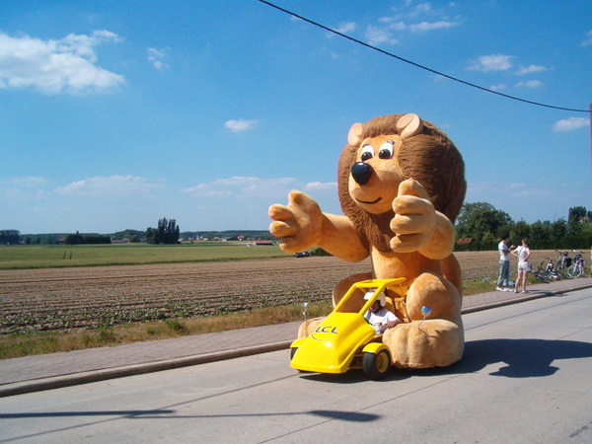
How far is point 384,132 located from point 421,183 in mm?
1164

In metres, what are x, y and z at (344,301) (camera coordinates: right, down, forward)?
(0.73, 1.19, 8.26)

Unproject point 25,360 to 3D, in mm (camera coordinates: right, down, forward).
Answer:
(-4517, 2312, 9180)

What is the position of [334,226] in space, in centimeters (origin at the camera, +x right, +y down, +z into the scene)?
(63, 7, 886)

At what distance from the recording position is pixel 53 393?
24.7 ft

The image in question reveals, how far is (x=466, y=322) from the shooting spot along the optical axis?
13.6 meters

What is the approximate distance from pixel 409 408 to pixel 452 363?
2083mm

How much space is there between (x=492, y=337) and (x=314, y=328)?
4.56 metres

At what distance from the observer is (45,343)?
34.1ft

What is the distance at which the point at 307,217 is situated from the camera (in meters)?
8.38

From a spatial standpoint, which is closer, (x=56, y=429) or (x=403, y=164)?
(x=56, y=429)

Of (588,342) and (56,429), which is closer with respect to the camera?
(56,429)

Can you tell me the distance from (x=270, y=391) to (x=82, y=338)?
17.2 ft

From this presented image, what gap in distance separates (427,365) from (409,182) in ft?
8.26

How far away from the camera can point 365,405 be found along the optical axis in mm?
6223

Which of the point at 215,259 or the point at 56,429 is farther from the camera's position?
the point at 215,259

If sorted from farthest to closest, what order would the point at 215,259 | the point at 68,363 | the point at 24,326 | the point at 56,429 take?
the point at 215,259 → the point at 24,326 → the point at 68,363 → the point at 56,429

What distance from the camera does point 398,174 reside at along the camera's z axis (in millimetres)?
8070

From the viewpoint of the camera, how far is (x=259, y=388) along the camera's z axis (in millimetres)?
7340

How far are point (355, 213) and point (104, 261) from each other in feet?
179

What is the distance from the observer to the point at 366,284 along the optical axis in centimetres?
807

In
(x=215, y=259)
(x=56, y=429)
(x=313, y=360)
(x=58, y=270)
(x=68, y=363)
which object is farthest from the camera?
(x=215, y=259)

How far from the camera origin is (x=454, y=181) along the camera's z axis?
8.55m
